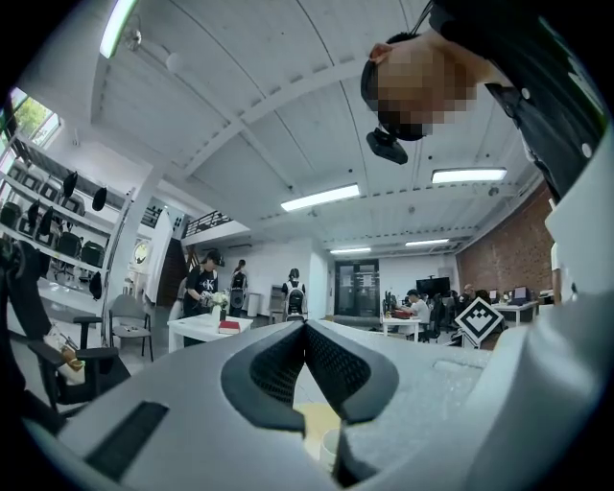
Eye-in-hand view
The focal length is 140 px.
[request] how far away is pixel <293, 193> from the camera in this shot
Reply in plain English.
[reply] 2.59 m, roughly.
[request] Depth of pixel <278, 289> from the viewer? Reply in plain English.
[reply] I'd estimate 3.45 m.
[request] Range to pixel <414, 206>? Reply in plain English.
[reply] Close to 2.53 m.
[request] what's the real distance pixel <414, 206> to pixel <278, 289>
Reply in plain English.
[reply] I'd say 3.59 m.
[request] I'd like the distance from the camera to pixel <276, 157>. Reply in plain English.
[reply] I'd estimate 1.84 m.
